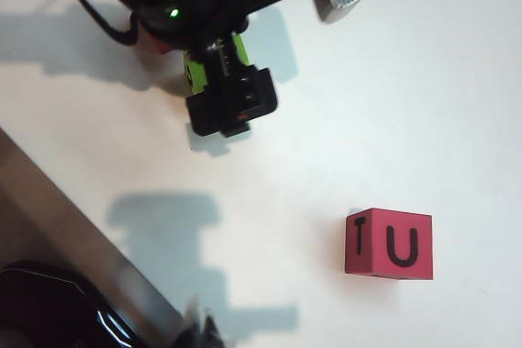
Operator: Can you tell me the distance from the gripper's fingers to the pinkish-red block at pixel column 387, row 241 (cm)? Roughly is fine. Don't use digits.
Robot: Twenty-seven centimetres
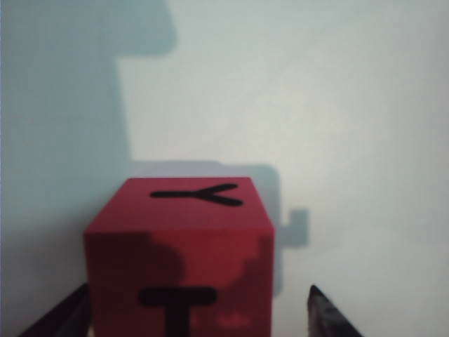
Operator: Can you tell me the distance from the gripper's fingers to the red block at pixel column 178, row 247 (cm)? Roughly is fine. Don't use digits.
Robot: Two centimetres
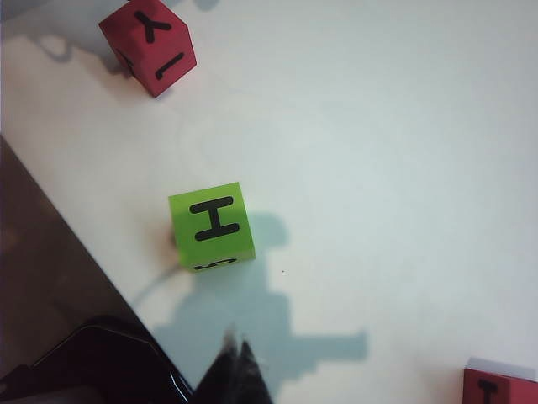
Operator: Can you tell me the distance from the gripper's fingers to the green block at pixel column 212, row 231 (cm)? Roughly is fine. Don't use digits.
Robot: Seventeen centimetres
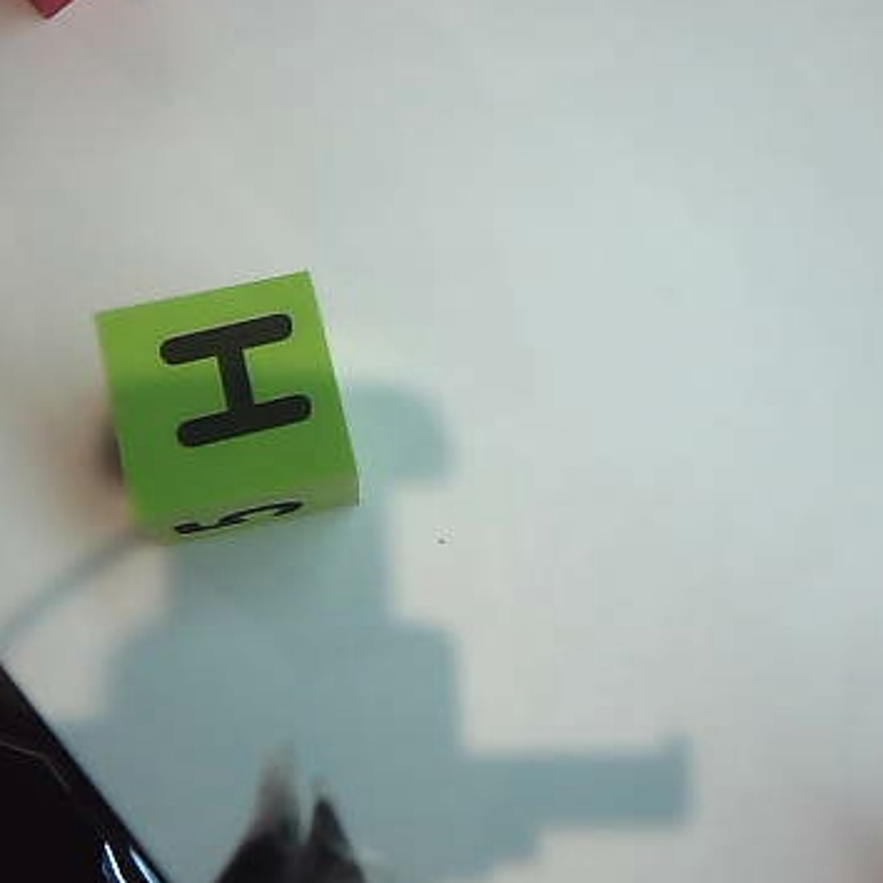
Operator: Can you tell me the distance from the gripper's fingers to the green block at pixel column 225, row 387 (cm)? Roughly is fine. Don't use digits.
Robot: Seventeen centimetres
